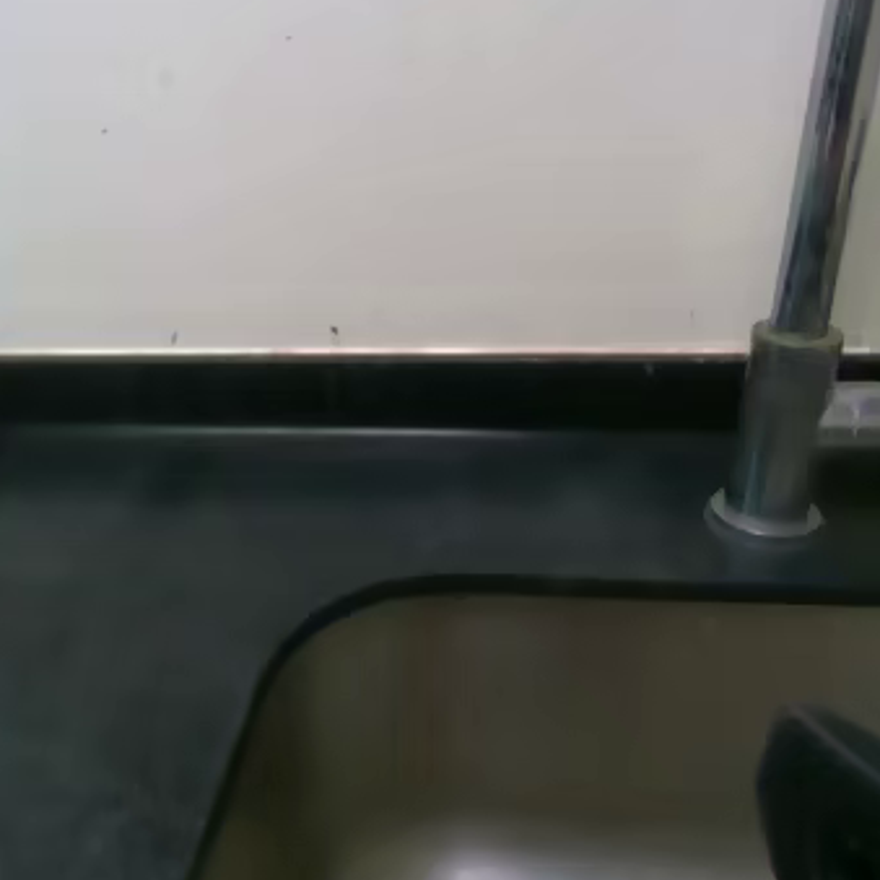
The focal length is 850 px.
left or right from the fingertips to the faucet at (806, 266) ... right
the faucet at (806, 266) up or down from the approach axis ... down
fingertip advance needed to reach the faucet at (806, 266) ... 27.1 cm
